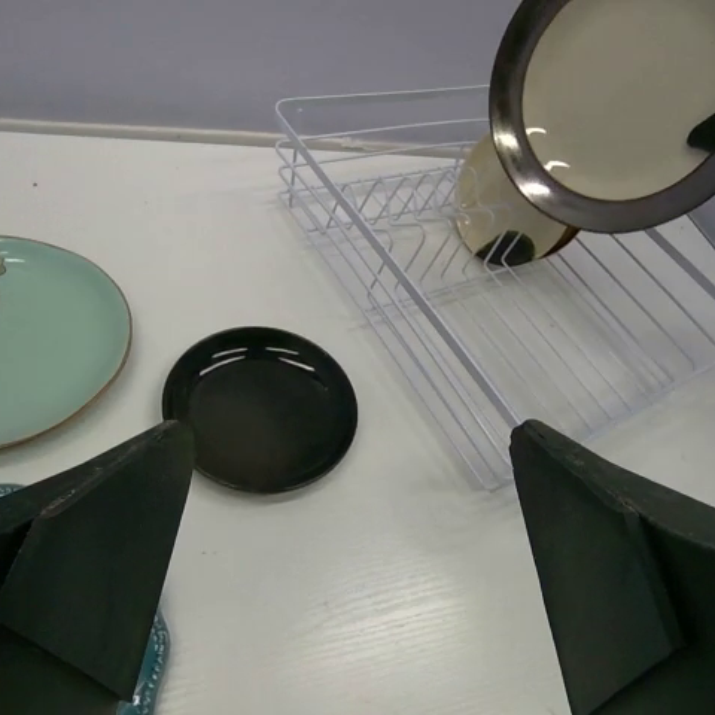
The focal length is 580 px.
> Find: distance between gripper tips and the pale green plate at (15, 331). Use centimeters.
39.7 centimeters away.
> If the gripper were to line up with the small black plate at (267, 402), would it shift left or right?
Left, judging by the image.
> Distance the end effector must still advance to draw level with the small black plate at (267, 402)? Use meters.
0.190 meters forward.
